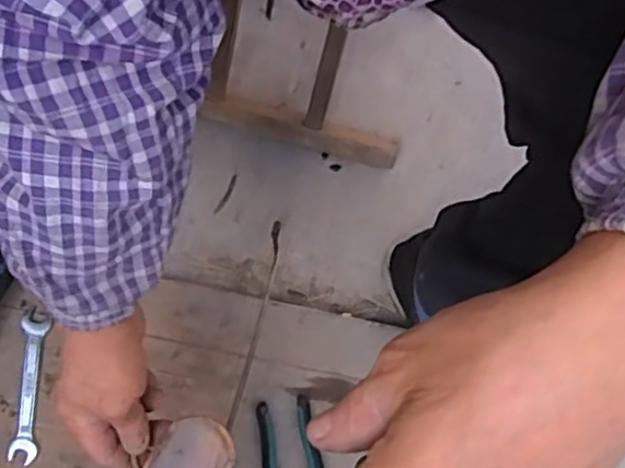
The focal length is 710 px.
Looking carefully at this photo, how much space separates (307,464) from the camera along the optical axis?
0.66m

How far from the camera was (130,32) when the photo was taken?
0.30 metres

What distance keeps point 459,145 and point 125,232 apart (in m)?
0.51

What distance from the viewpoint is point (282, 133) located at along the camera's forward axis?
0.82 metres

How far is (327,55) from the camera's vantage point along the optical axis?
2.483ft

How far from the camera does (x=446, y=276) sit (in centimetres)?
58.1

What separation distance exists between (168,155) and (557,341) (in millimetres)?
230

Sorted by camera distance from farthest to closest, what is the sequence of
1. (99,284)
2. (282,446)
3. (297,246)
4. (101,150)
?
(297,246)
(282,446)
(99,284)
(101,150)

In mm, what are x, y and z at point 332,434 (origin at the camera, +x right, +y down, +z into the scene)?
(8, 80, 277)

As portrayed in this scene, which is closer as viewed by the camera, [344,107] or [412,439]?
[412,439]

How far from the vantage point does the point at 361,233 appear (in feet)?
2.57

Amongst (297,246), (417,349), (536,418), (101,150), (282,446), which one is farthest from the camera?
(297,246)

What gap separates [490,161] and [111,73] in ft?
1.83

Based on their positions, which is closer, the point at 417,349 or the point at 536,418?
the point at 536,418

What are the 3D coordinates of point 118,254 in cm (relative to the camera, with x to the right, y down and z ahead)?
(-11.4, 1.2, 41.1)

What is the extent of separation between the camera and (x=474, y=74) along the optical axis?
86.8 cm

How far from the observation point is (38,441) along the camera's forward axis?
64.3 centimetres

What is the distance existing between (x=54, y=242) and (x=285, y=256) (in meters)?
0.40

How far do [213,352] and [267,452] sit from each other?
0.11 m

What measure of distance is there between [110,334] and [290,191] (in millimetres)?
362

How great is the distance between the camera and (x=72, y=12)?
0.924 feet

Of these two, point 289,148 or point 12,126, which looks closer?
point 12,126

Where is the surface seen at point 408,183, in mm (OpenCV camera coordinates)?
(106, -55, 807)
